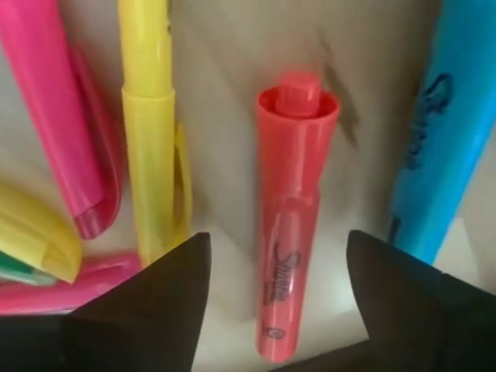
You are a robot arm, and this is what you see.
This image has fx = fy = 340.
1. Hauling the red marker at pixel (298, 107) over to the blue marker at pixel (486, 27), which side of the red marker at pixel (298, 107) is the trailing side, left or right?
Left
2. Suppose the blue marker at pixel (486, 27) is to be moved into the red marker at pixel (298, 107)'s column of the photo. Is the needed shift toward the left?
Yes
3. With y growing downward, would a filter keeping objects whose y is greater than the y of the blue marker at pixel (486, 27) keep the red marker at pixel (298, 107)?
Yes
